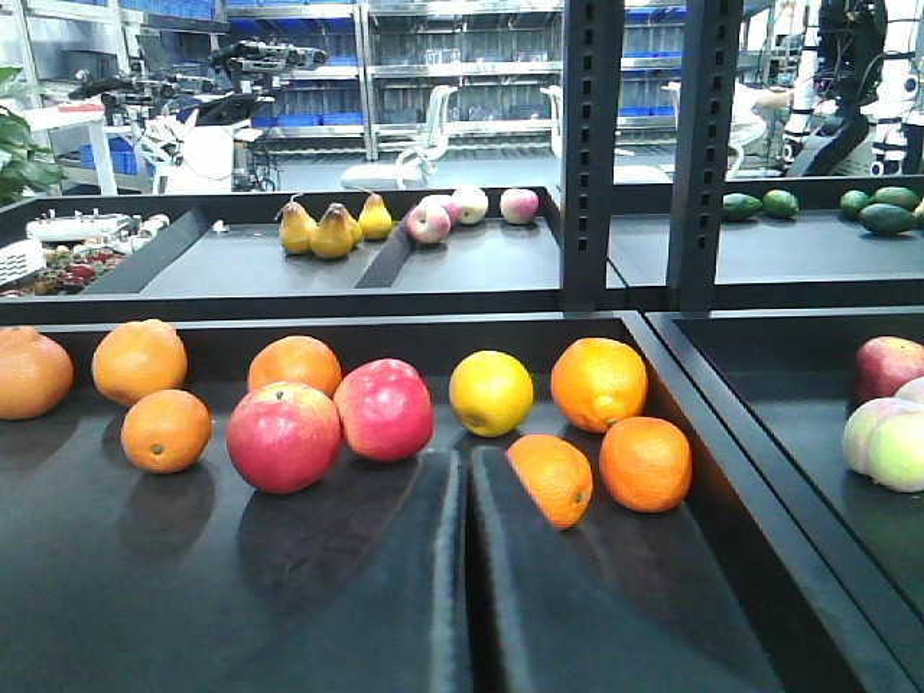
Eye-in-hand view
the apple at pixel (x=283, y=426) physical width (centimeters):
9
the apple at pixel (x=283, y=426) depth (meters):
0.59
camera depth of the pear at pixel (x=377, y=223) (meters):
1.48
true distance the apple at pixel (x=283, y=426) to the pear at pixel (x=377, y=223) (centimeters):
94
